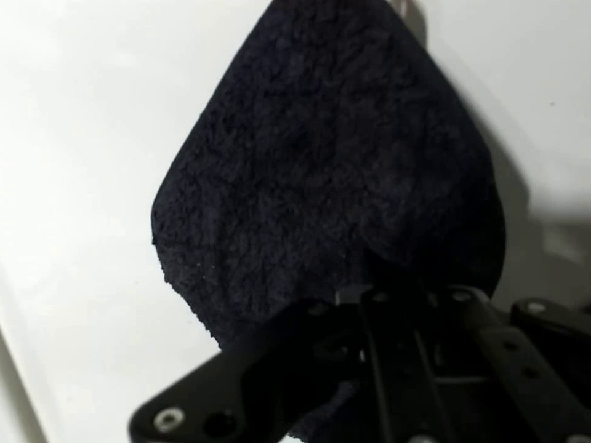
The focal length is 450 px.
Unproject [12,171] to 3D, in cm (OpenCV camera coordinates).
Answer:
(-17.8, -3.1, 29.3)

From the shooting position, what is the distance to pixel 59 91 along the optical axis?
0.875 feet

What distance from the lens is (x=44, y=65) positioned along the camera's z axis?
0.856 ft

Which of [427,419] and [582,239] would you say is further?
[582,239]

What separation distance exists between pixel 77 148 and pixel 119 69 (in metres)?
0.058

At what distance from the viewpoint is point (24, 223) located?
0.309m

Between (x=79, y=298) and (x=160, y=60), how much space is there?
0.185m

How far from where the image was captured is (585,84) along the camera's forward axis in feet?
0.740

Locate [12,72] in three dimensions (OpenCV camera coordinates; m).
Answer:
(-0.160, -0.085, 0.265)

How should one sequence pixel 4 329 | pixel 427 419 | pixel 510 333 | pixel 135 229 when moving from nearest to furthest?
pixel 427 419 < pixel 510 333 < pixel 135 229 < pixel 4 329

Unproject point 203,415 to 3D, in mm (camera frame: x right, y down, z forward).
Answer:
(-17, 37, 86)

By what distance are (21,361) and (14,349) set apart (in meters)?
0.013

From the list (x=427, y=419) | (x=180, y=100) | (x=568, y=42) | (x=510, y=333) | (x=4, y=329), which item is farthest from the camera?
(x=4, y=329)

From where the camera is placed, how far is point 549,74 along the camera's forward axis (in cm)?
22.5

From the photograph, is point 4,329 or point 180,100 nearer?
point 180,100

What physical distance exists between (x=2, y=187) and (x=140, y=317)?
0.124 meters

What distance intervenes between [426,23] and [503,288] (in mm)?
170

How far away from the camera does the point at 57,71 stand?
0.859 ft

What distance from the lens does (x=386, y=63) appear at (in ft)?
0.577

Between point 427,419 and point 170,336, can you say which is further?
point 170,336

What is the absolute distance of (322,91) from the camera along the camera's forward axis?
0.594 ft

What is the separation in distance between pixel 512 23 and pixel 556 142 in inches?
2.70

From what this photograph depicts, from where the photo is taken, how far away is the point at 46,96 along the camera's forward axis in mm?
269
